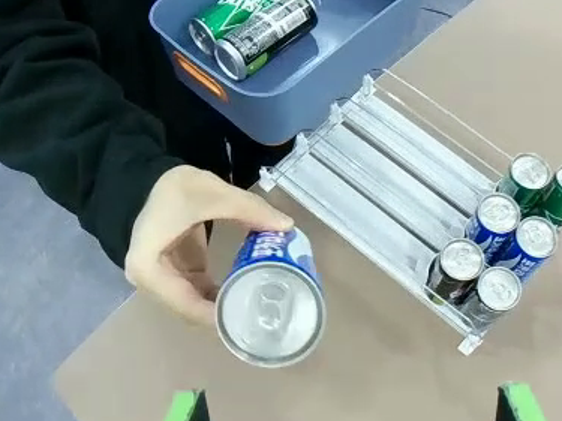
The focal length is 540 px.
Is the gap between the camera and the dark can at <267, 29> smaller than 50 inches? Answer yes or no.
Yes
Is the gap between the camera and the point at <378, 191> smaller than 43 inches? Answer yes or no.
Yes
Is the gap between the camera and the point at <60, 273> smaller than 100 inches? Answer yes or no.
Yes
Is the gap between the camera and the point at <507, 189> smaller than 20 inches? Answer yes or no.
No
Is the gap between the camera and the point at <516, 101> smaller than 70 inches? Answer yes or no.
Yes
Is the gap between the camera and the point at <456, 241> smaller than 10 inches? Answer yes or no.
No
